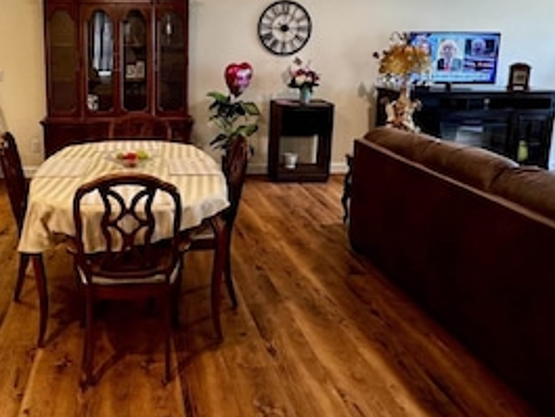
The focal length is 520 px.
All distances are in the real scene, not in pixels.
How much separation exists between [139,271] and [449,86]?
178 inches

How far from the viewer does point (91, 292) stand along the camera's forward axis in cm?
214

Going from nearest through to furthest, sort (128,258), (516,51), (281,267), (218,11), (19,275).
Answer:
(128,258)
(19,275)
(281,267)
(218,11)
(516,51)

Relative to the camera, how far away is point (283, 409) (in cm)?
223

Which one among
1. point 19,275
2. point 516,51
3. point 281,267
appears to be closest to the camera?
point 19,275

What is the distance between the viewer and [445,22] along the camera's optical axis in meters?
5.82

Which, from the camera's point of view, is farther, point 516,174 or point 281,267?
point 281,267

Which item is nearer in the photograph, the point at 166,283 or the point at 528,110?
the point at 166,283

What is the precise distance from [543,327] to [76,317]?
6.65ft

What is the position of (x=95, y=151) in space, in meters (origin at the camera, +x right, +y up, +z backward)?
(-1.12, 0.35, -3.00)

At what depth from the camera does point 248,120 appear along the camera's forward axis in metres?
5.47

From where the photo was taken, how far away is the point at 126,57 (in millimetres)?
4611

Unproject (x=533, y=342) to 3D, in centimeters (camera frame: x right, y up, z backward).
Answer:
(92, -47, -232)

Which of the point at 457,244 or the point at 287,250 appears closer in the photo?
the point at 457,244

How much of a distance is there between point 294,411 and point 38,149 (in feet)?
12.9

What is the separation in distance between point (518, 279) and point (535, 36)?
475cm

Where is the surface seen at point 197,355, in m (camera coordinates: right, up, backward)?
(-0.40, -0.65, -2.48)

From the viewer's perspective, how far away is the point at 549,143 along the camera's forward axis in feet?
20.0

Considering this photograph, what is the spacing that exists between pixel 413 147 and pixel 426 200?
362mm

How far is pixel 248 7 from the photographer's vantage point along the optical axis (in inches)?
202

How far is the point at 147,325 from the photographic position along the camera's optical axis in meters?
2.66

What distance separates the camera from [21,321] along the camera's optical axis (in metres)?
2.56

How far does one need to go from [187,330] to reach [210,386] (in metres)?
0.43
